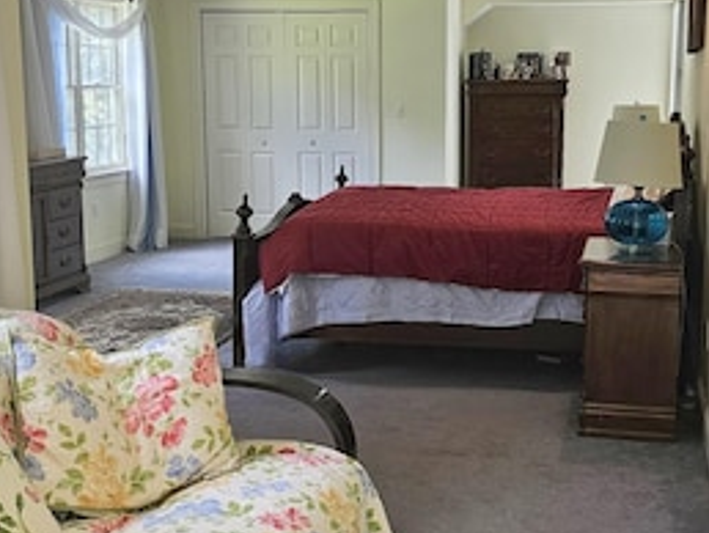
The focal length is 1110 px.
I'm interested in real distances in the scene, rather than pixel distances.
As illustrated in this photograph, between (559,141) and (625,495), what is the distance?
21.2ft

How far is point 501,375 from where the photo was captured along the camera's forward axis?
5.06 m

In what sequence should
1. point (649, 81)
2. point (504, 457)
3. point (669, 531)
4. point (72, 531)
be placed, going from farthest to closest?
point (649, 81)
point (504, 457)
point (669, 531)
point (72, 531)

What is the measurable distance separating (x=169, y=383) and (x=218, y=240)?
6.42m

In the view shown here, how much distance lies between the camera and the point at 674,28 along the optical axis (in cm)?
964

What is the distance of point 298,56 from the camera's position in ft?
29.1

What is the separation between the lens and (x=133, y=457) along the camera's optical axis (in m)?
2.59

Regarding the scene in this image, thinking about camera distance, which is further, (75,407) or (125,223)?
(125,223)

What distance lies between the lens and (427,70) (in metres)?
8.69

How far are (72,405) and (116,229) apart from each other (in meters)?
6.02

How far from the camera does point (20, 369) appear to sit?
2602mm

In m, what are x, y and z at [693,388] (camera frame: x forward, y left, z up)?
(4.56, -1.41, -0.51)

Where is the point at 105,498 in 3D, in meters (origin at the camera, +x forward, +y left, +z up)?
(2.51, 0.55, -0.51)

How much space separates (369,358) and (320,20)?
4.20m

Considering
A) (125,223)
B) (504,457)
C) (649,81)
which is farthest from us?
(649,81)

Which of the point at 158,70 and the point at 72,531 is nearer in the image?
the point at 72,531

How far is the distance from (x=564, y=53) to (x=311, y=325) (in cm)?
616

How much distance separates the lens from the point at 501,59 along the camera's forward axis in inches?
415

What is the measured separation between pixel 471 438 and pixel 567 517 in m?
0.80

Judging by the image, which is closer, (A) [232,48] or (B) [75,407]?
(B) [75,407]

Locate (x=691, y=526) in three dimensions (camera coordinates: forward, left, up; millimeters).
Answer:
(3333, -1021, -785)

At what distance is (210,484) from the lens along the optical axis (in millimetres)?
2562

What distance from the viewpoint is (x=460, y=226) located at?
5.00 meters
